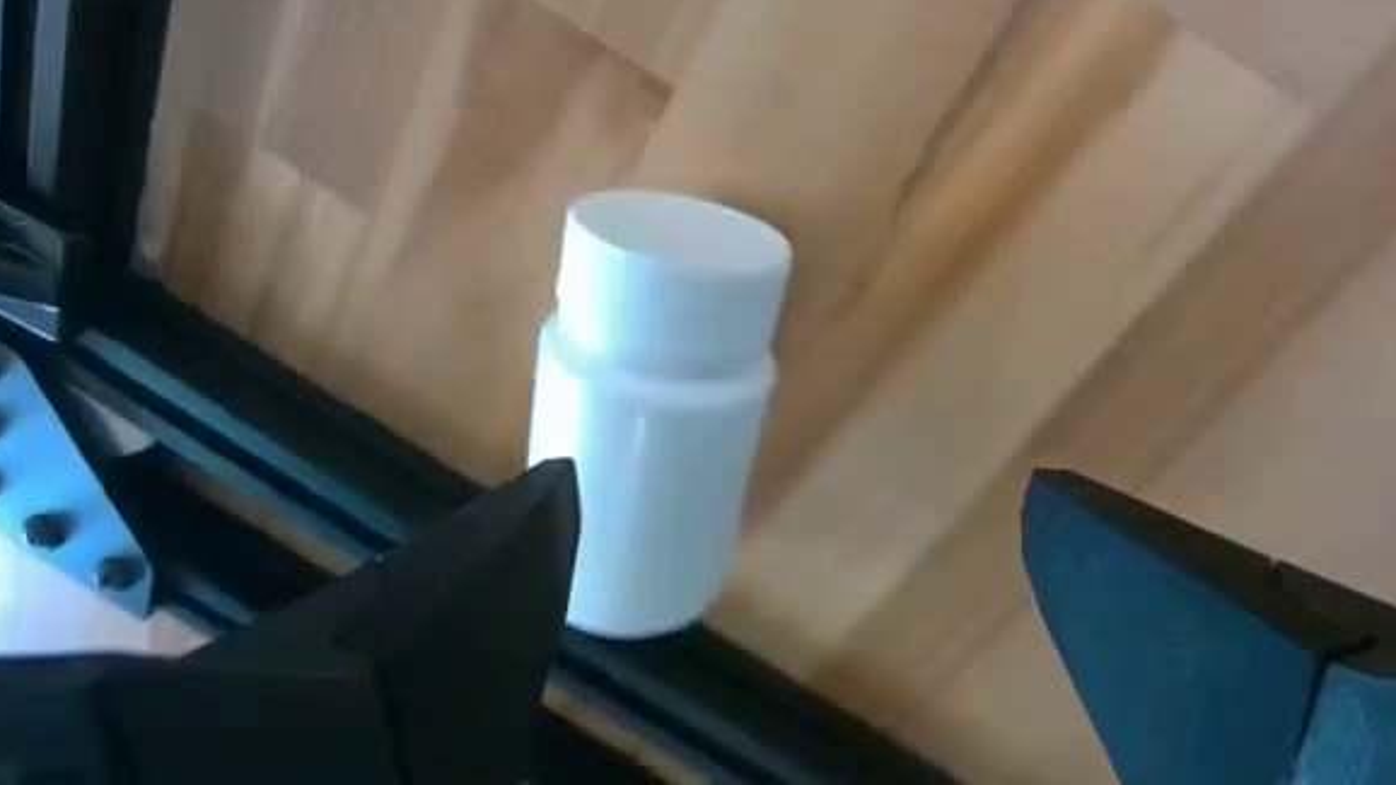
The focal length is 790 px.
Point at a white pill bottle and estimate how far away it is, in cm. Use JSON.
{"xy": [653, 409], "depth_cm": 11.9}
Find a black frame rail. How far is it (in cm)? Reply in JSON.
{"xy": [237, 438], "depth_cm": 16.8}
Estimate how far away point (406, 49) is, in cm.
14.6
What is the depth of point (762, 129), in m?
0.137
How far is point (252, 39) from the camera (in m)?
0.153
